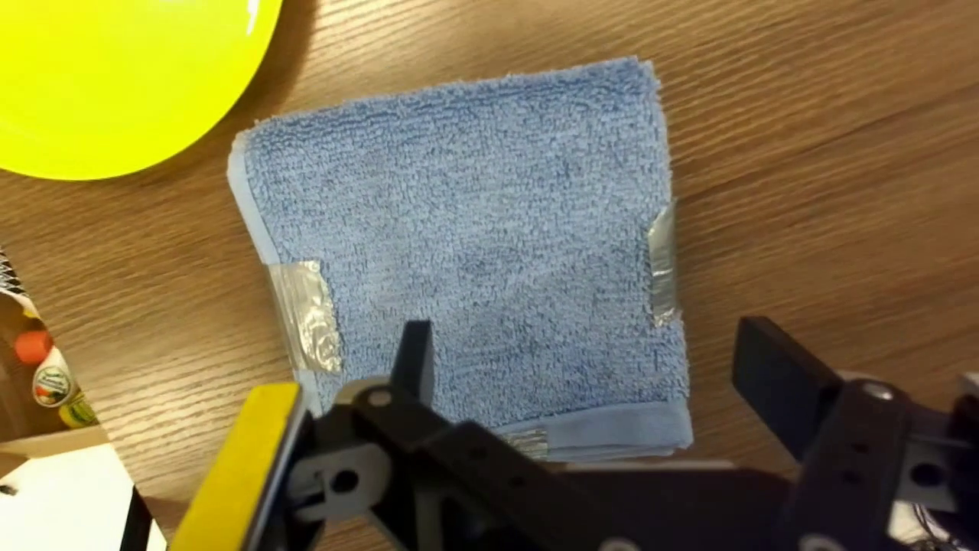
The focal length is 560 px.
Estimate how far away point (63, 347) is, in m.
0.271
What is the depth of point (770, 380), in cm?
14.2
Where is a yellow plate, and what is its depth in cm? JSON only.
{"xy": [115, 85], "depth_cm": 23.5}
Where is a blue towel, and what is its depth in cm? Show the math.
Location: (474, 252)
Edges: (280, 311), (673, 253)
Apparent span = √((673 - 280)² + (311 - 253)²) = 397 px
Real span ≈ 16.7 cm
Distance = focal length · real span / apparent span = 560 · 16.7 / 397 = 23.6 cm
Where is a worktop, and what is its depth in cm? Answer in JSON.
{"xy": [803, 192], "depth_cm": 24.5}
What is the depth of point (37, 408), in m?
0.942
